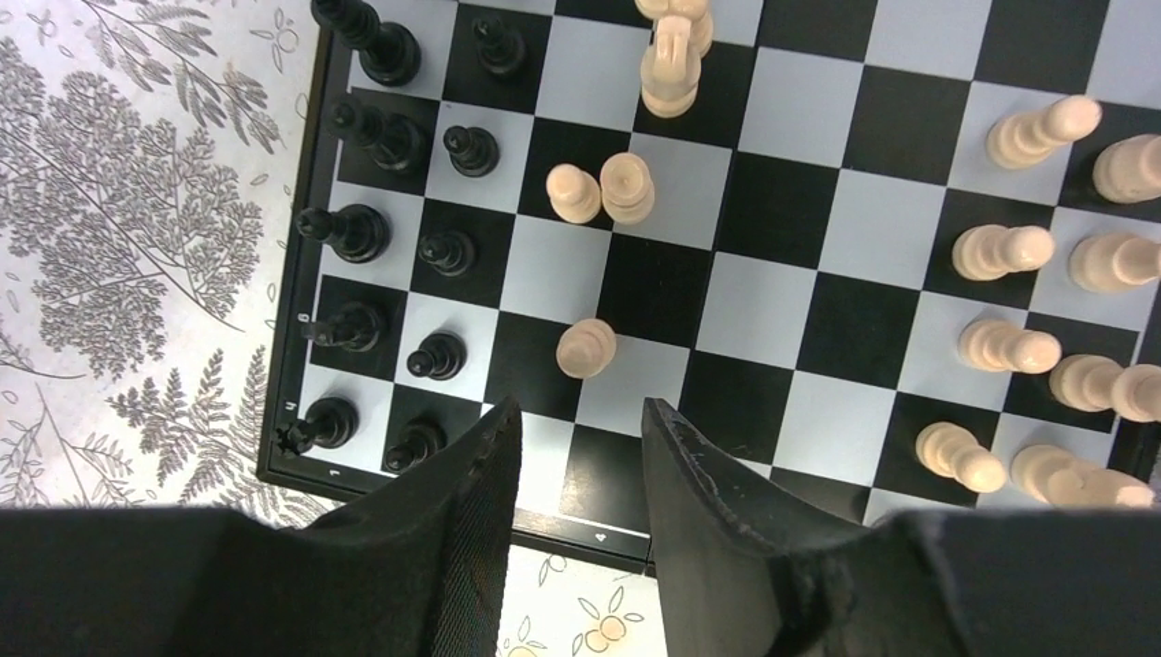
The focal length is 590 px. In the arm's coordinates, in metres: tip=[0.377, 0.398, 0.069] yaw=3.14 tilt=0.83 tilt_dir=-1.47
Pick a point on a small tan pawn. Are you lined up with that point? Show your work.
Small tan pawn: at (953, 455)
Where the gripper would land if lowered straight down: (600, 385)
Gap right in the image ≈ 0.101 m
Gap up in the image ≈ -0.017 m
Image right, in the arm's axes = (cos(yaw), sin(yaw)) = (cos(3.14), sin(3.14)) = (-1.000, 0.002)
Image up, in the arm's axes = (-sin(yaw), cos(yaw)) = (-0.002, -1.000)
Move = gap right × image right + gap up × image up = 0.101 × (-1.000, 0.002) + (-0.017) × (-0.002, -1.000) = (-0.101, 0.017) m
New position = tip + move = (0.377, 0.398) + (-0.101, 0.017) = (0.276, 0.415) m
Length of the move = √((-0.101)² + 0.017²) = 0.102 m
Lined up (within 0.02 m)? 0.102 ≥ 0.02, so no
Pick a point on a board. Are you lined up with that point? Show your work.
Board: at (783, 300)
Where the gripper would land if lowered straight down: (600, 385)
Gap right in the image ≈ 0.057 m
Gap up in the image ≈ 0.027 m
Image right, in the arm's axes = (cos(yaw), sin(yaw)) = (cos(3.14), sin(3.14)) = (-1.000, 0.002)
Image up, in the arm's axes = (-sin(yaw), cos(yaw)) = (-0.002, -1.000)
Move = gap right × image right + gap up × image up = 0.057 × (-1.000, 0.002) + 0.027 × (-0.002, -1.000) = (-0.057, -0.027) m
New position = tip + move = (0.377, 0.398) + (-0.057, -0.027) = (0.320, 0.371) m
Length of the move = √((-0.057)² + (-0.027)²) = 0.063 m
Lined up (within 0.02 m)? 0.063 ≥ 0.02, so no
